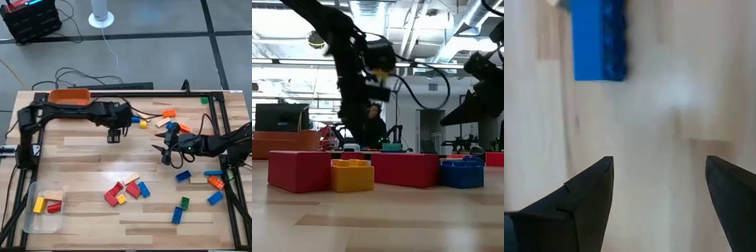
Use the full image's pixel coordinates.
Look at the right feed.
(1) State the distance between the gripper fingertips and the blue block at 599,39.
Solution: 7.8 cm
